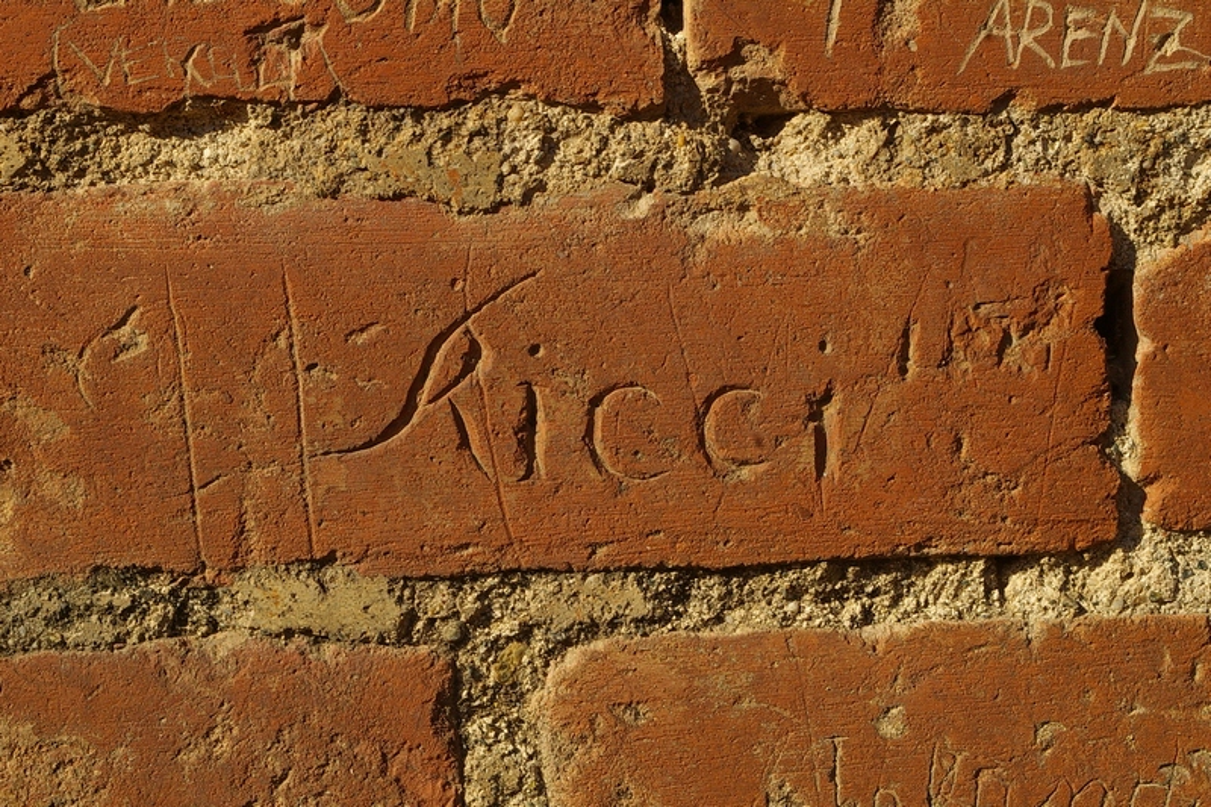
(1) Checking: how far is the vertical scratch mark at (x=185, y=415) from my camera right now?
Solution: 29.4 centimeters.
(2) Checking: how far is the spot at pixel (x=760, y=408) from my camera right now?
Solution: 29.6 centimeters.
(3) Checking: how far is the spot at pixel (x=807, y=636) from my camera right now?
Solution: 30.3 centimeters.
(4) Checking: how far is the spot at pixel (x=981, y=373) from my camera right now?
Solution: 29.7 centimeters.
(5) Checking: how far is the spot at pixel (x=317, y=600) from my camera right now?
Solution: 30.0 centimeters.
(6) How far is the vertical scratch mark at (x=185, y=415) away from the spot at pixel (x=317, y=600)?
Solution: 3.7 centimeters.
